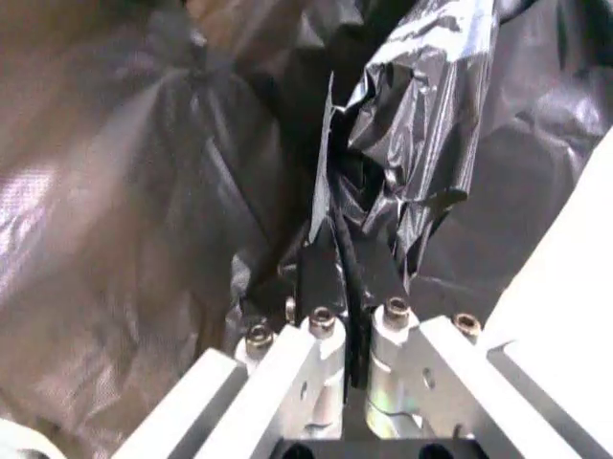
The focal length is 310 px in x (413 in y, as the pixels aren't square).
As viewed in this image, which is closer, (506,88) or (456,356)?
(456,356)

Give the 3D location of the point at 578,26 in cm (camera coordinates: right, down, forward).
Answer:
(18.2, -10.2, 20.6)

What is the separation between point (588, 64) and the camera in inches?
8.42

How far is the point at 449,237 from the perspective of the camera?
276 millimetres

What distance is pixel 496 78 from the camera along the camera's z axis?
0.22 m

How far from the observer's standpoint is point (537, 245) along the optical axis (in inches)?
11.14

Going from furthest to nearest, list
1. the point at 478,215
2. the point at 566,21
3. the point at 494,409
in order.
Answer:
1. the point at 478,215
2. the point at 566,21
3. the point at 494,409

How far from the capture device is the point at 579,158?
24.3 centimetres

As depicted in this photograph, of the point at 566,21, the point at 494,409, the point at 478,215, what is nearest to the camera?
the point at 494,409

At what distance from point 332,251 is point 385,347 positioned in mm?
38

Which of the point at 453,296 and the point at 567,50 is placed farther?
the point at 453,296

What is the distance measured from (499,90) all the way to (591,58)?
0.06 metres

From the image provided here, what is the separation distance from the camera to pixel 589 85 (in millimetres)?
220

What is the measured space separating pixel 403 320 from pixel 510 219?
231mm

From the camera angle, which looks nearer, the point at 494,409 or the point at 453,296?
the point at 494,409

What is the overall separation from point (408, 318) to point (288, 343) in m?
0.04

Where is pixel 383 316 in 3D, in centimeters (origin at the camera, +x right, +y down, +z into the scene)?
(2.5, 2.0, 9.8)

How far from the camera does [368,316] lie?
10.1 cm

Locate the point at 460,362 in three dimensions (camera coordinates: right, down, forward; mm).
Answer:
(36, 23, 72)

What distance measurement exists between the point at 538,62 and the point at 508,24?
3.3 centimetres

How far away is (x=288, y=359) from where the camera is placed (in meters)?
0.08

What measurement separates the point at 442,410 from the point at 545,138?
234 mm

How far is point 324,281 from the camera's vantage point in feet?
0.36
